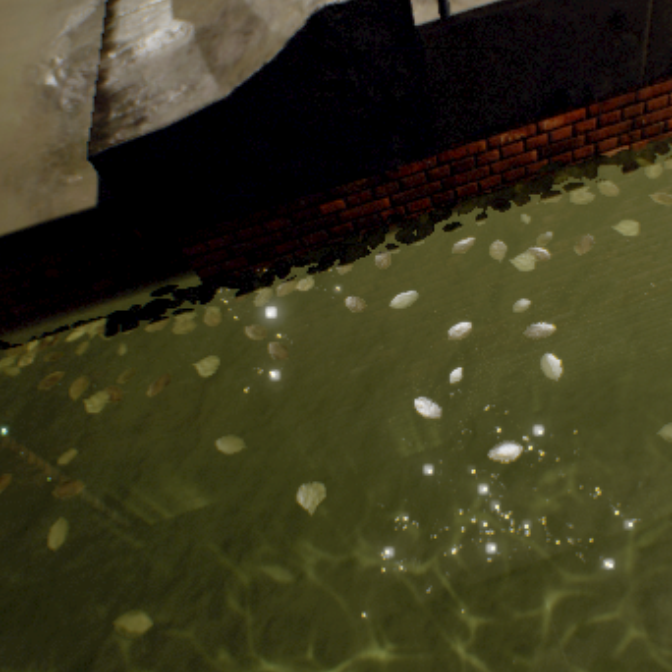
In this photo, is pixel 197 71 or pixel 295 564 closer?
pixel 197 71

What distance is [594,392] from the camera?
20.1 feet

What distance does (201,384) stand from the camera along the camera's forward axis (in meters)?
5.12

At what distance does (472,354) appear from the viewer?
17.0ft

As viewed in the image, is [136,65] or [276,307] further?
[276,307]

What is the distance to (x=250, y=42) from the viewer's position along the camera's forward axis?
309 cm

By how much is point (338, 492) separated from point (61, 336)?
10.4 ft

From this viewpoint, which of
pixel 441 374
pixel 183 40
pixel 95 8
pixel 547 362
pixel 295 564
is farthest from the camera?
pixel 295 564

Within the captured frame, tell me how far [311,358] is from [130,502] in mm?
2625

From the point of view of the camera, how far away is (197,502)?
21.5 feet

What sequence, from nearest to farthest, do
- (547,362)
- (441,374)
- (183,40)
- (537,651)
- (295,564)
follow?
(547,362)
(183,40)
(441,374)
(537,651)
(295,564)

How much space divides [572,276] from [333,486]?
3.16 metres

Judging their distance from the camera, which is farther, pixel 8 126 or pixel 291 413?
pixel 291 413

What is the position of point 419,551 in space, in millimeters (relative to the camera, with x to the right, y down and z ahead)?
(856, 2062, 6239)

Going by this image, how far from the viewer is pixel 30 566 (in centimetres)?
643

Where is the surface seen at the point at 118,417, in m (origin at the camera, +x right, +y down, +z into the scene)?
(-1.64, 0.61, 5.25)

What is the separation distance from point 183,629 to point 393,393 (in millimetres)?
3162

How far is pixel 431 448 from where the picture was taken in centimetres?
629

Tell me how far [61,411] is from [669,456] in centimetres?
544

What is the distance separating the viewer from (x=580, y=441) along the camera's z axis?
20.2 feet

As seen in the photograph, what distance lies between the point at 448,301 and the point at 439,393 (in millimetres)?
1233

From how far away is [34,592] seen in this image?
6.64m

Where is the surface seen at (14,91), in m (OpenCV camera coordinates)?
(-1.97, -1.55, 4.10)
